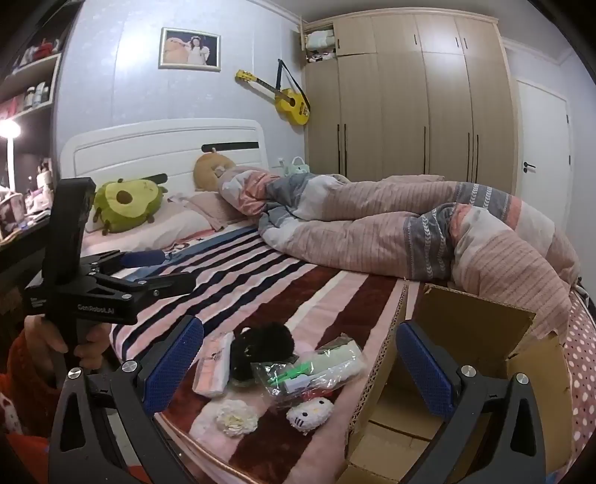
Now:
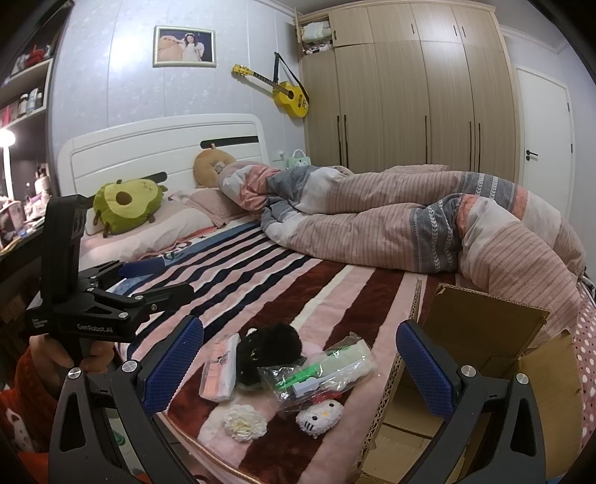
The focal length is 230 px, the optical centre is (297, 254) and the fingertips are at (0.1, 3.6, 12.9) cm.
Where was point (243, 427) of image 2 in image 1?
[235, 422]
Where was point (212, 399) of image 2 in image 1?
[205, 394]
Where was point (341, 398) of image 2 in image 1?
[331, 396]
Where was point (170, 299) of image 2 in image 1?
[173, 286]
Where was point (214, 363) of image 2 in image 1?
[209, 360]
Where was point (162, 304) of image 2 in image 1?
[164, 291]
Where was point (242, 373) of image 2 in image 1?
[235, 369]
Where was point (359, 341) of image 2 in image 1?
[350, 342]
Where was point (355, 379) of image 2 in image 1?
[345, 378]
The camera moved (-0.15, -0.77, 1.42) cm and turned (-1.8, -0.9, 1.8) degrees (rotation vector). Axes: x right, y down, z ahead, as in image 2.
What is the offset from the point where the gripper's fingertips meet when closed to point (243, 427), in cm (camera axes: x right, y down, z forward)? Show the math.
In image 1: (235, 422)
Lens distortion: too large to triangulate
Depth ≈ 21.1 cm
Right of the camera ≈ -6.4 cm
Down from the camera ≈ 20.7 cm
From the fingertips = (right, down, depth) - fingertips = (-6.4, 20.7, 21.1) - (0.1, 3.6, 12.9) = (-6.5, 17.1, 8.2) cm
Between the fingers? no
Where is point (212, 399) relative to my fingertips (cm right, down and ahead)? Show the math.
In image 1: (205, 394)
Lens distortion: too large to triangulate
Depth ≈ 25.5 cm
Right of the camera ≈ -11.7 cm
Down from the camera ≈ 20.0 cm
From the fingertips = (right, down, depth) - fingertips = (-11.7, 20.0, 25.5) - (0.1, 3.6, 12.9) = (-11.8, 16.4, 12.6) cm
Between the fingers? no
